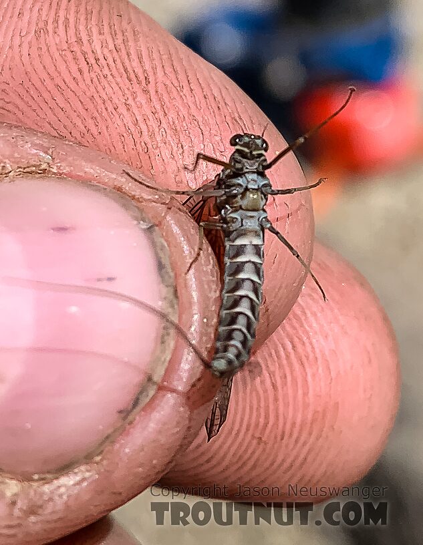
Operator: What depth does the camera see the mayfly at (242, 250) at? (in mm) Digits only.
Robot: 33
